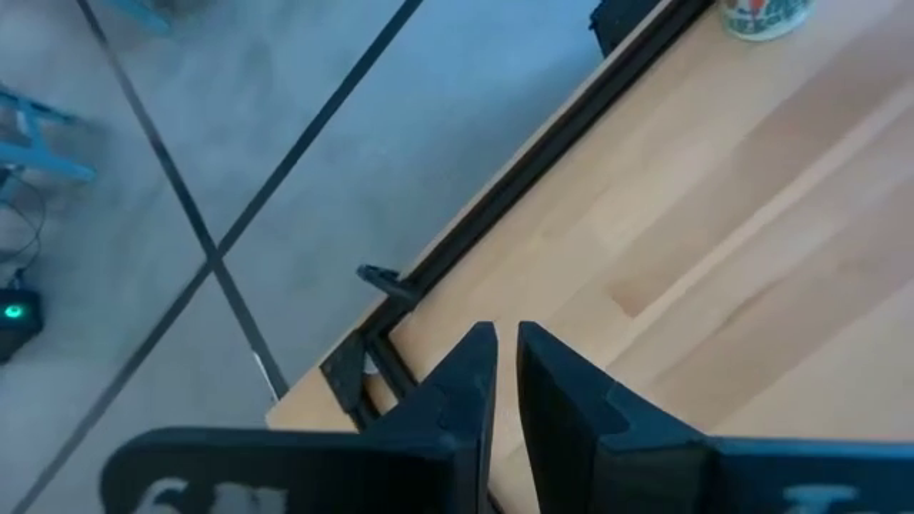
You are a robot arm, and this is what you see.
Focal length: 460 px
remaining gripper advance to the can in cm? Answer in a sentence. Depth-wise, along the approach, the can lies in front of the fingers by 28.0 cm.
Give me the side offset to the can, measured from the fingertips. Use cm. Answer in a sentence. The lateral offset of the can from the gripper fingertips is 20.9 cm right.
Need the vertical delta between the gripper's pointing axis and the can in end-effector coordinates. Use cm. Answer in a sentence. In the gripper's frame, the can sits relative to its pointing line, up or down, at 10.7 cm up.
